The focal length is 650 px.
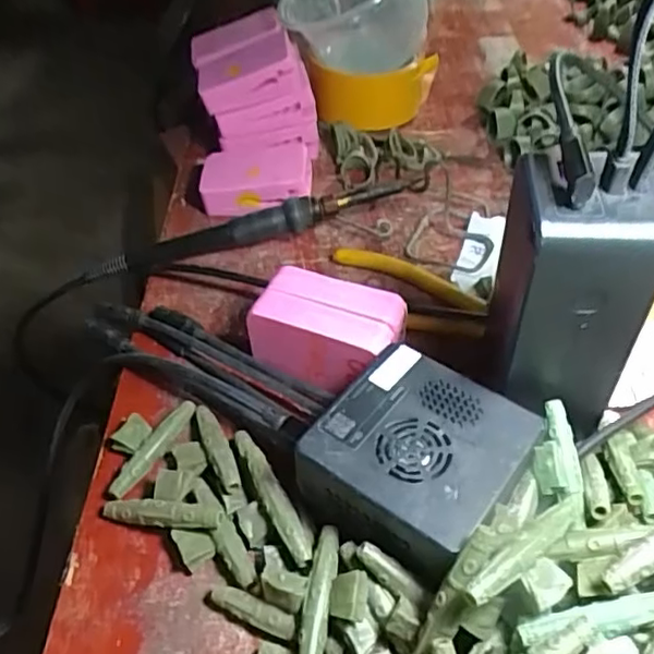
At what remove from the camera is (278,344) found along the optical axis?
12.69 inches

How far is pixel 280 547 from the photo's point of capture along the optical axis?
0.882ft

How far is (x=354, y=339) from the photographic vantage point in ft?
0.979

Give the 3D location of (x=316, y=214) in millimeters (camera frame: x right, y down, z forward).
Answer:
(-6, -68, 393)

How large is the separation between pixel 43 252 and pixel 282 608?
1.526 m

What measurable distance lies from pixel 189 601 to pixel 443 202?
296 mm

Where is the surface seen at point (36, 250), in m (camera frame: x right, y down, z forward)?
(-0.717, -0.190, 1.611)

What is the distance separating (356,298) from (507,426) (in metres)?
0.096

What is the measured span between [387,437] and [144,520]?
4.36 inches

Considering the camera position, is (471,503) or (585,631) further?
(471,503)

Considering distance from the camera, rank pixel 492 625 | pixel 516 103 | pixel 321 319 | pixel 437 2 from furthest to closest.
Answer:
pixel 437 2, pixel 516 103, pixel 321 319, pixel 492 625

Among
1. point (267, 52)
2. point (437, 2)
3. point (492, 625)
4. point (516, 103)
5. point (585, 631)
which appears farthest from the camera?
point (437, 2)

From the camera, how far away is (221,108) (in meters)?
0.441

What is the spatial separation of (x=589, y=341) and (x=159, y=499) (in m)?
0.188

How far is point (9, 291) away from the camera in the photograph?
1.487 metres

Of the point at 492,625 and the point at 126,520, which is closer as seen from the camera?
the point at 492,625

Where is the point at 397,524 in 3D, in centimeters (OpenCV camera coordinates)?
(2.6, 7.2, 23.9)

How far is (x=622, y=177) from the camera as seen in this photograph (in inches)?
8.88

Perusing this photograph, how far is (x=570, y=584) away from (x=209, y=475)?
15.4cm

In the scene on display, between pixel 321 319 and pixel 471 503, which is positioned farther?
pixel 321 319

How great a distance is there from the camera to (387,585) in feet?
0.800

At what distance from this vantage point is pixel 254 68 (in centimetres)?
44.8

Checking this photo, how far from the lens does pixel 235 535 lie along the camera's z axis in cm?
27.5
